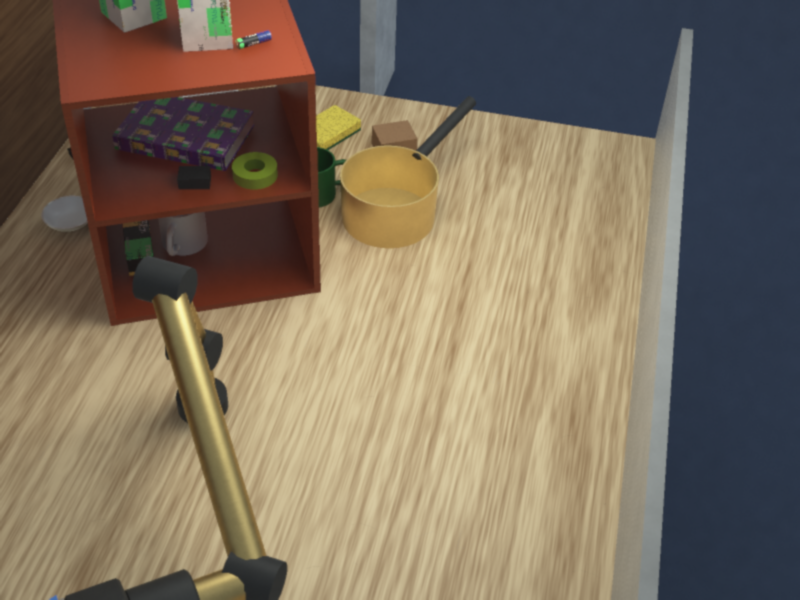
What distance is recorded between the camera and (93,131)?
1717mm

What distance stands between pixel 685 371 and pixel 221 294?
1408mm

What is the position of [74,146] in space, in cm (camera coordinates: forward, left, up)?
(146.6, 44.2, 20.8)

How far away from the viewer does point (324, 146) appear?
204.0 centimetres

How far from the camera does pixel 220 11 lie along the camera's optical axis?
1.480m

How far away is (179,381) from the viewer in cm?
130.8

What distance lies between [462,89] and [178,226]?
1987 millimetres

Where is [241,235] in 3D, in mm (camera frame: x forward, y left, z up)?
(1859, 273, 111)

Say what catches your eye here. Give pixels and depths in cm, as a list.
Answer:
- block (194, 177): 161.0 cm
- book (185, 131): 168.1 cm

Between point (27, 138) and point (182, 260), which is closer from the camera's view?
point (182, 260)

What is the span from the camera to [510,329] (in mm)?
1735

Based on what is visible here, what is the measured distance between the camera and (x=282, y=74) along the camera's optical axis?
1.483m

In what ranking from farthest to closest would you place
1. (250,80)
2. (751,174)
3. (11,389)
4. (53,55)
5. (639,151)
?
(751,174), (53,55), (639,151), (11,389), (250,80)

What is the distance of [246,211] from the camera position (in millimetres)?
1905

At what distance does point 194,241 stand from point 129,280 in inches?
4.91

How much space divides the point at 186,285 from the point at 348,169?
2.005ft

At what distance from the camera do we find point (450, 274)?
1.822 m

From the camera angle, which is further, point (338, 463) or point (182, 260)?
point (182, 260)
